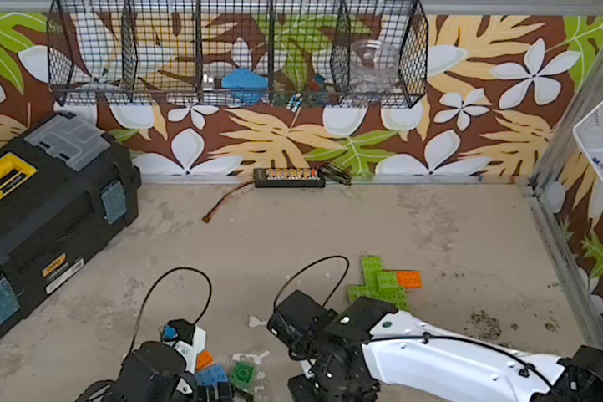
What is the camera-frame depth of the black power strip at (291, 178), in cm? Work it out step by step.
True size ≈ 14.8 cm
Edge pixels: (254, 178), (328, 178)
Size in pixels = 328 - 254 = 74 px
Focal length ≈ 610 px
Depth = focal length × true size / size in pixels = 610 × 14.8 / 74 = 122.0 cm
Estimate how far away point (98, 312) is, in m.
1.04
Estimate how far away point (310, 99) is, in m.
0.96
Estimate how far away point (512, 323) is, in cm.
103.0
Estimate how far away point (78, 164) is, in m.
1.01
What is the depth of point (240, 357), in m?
0.99
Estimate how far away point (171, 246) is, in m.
1.15
